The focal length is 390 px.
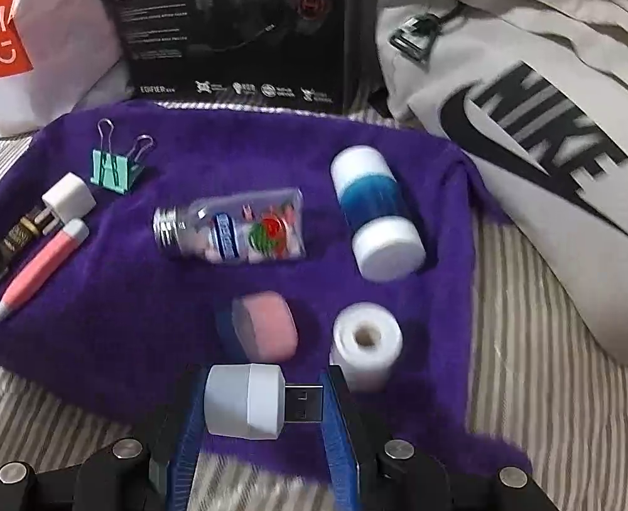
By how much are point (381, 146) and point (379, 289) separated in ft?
0.319

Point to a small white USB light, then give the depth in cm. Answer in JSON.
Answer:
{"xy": [250, 400], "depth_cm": 10.1}

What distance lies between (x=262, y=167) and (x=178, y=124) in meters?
0.075

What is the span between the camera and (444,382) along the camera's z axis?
0.149m

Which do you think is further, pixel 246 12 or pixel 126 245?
pixel 246 12

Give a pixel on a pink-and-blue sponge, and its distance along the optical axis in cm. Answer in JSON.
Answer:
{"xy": [264, 325], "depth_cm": 17.3}

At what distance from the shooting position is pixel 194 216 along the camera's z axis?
0.196 metres

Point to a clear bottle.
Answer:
(234, 230)

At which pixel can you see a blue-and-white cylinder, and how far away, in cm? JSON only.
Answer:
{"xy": [372, 212], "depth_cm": 19.7}

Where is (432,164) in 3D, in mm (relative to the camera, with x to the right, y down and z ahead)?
(74, -56, 229)

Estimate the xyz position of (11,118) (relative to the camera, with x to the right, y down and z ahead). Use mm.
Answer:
(-307, -151, 293)

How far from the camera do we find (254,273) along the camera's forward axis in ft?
0.697

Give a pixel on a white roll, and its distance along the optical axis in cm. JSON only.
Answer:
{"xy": [366, 344], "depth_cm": 16.2}

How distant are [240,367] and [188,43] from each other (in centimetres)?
29.3

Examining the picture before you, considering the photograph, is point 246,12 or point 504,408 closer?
point 504,408

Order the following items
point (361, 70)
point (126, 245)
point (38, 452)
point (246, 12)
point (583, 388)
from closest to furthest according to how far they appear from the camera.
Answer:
point (38, 452) → point (583, 388) → point (126, 245) → point (246, 12) → point (361, 70)

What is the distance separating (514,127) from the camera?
0.189 m

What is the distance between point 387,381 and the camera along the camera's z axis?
0.170m

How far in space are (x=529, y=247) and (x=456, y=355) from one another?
125mm

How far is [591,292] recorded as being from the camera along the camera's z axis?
17.9 cm

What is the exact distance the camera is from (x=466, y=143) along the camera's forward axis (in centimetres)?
22.3

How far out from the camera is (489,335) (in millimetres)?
195
